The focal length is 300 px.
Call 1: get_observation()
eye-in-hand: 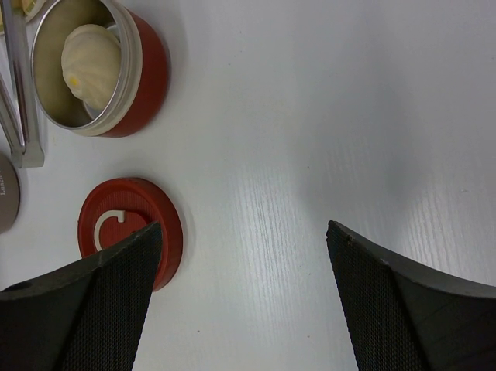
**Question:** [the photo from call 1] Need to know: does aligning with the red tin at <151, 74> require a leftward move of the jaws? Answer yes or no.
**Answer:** yes

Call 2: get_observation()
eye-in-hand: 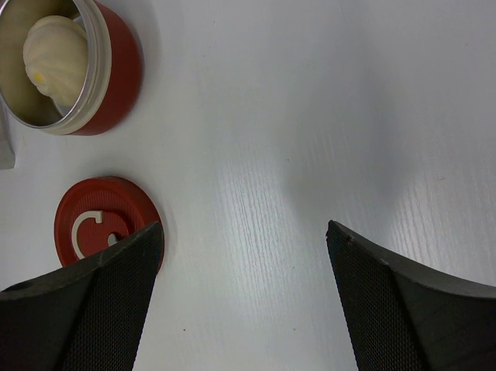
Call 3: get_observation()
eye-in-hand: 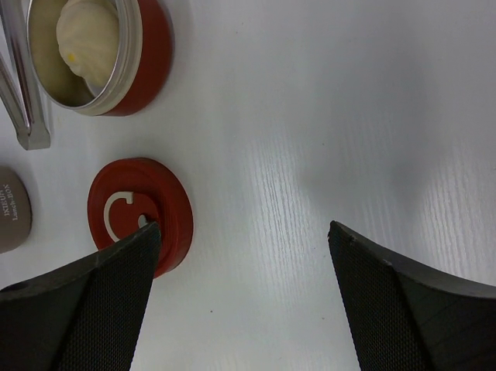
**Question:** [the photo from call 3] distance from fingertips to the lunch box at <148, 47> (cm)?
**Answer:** Close to 16.1 cm.

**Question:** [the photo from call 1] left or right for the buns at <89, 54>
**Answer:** The answer is left.

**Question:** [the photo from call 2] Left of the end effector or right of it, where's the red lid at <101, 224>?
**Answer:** It's left for the red lid at <101, 224>.

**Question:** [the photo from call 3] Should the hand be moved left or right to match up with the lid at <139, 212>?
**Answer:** That's left.

